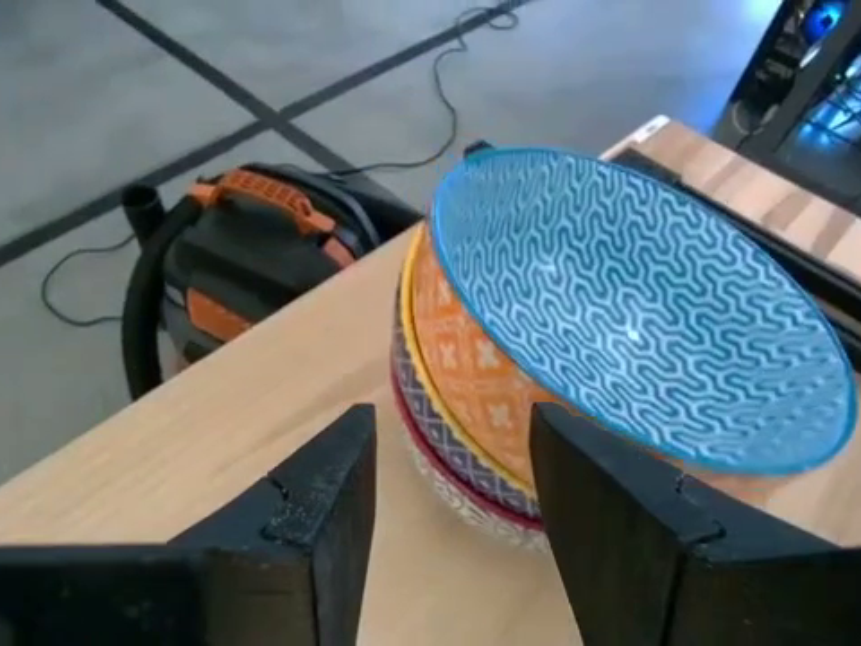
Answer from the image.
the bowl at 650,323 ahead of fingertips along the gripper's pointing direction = 8.3 centimeters
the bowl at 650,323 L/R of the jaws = Right
